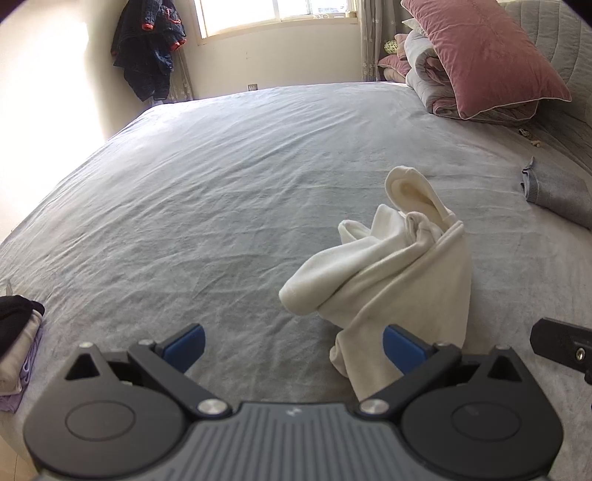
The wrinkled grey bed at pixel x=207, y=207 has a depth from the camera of 47.5 cm.
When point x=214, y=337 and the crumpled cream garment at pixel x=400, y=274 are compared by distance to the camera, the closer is the crumpled cream garment at pixel x=400, y=274.
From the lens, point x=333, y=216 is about 41.5 cm away.
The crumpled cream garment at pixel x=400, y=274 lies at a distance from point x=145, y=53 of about 248.2 cm.
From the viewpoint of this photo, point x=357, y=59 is 186.6 cm away.
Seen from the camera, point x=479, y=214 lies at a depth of 38.3 cm.
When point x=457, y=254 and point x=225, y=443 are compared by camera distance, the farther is point x=457, y=254.
